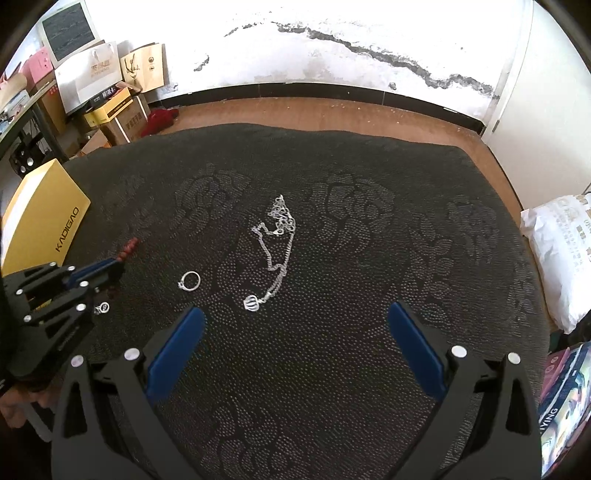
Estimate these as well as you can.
Need depth of the spot at column 284, row 335 from the camera. -> Around 168 mm.
Need depth of the spot at column 154, row 168 from the camera. -> Around 275 mm.
Need depth of the spot at column 468, row 238 from the camera. -> Around 208 mm.
Need depth of the spot at column 109, row 261 from the camera. -> Around 155 mm.
Need depth of the spot at column 281, row 66 from the camera. -> Around 1052 mm.
